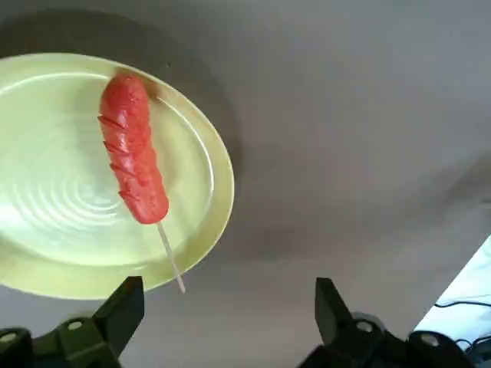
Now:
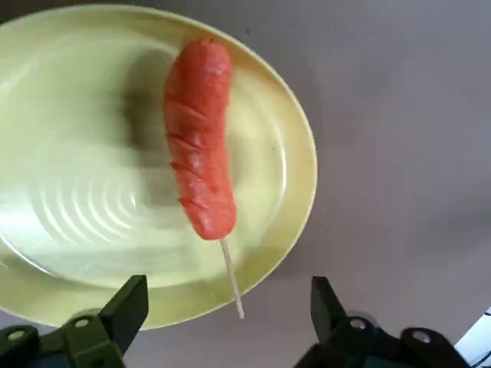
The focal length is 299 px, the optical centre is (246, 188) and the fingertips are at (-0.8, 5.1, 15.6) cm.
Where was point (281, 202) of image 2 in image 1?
[211, 197]
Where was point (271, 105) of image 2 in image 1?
[191, 120]
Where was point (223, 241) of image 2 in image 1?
[159, 226]
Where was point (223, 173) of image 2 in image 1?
[150, 172]
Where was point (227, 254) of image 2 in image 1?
[165, 236]
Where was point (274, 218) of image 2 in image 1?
[207, 209]
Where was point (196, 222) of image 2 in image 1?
[132, 210]
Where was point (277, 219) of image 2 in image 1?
[210, 210]
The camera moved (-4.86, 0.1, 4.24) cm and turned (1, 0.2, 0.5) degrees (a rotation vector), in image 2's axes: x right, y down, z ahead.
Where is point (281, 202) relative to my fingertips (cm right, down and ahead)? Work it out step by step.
Same point in image 1: (211, 197)
Lens distortion: small
With the camera's turn undone = (211, 197) rotated by (-1, -0.2, -0.5) degrees = (210, 203)
Shift in x = 210 - 281 = -71 px
Pixels from centre = 210 - 246 = -36 px
Depth = (focal length * move right - pixels from centre * move ahead) / shift = (299 * (-4.86) - (-36) * 4.24) / (-71) = (-1453.14 - (-152.64)) / (-71) = -1300.5 / (-71) = 18.3 cm
Right of the camera = (x - centre x) * depth / focal length = (281 - 246) * 18.3 / 299 = 2.1 cm
Down from the camera = (y - centre y) * depth / focal length = (202 - 188) * 18.3 / 299 = 0.9 cm
From the fingertips = (right, down, depth) - fingertips = (2.1, 0.9, 18.3) - (-0.8, 5.1, 15.6) = (2.9, -4.2, 2.7) cm
Would closing now pinch that exact spot? no
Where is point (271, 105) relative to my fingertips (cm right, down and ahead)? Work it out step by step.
Same point in image 1: (191, 120)
Lens distortion: small
With the camera's turn undone = (191, 120) rotated by (-1, -0.2, -0.5) degrees = (190, 126)
Shift in x = 190 - 271 = -81 px
Pixels from centre = 190 - 246 = -56 px
Depth = (focal length * move right - pixels from centre * move ahead) / shift = (299 * (-4.86) - (-56) * 4.24) / (-81) = (-1453.14 - (-237.44)) / (-81) = -1215.7 / (-81) = 15.0 cm
Right of the camera = (x - centre x) * depth / focal length = (271 - 246) * 15.0 / 299 = 1.3 cm
Down from the camera = (y - centre y) * depth / focal length = (105 - 188) * 15.0 / 299 = -4.2 cm
From the fingertips = (right, down, depth) - fingertips = (1.3, -4.2, 15.0) - (-0.8, 5.1, 15.6) = (2.1, -9.3, -0.6) cm
Would closing now pinch that exact spot? no
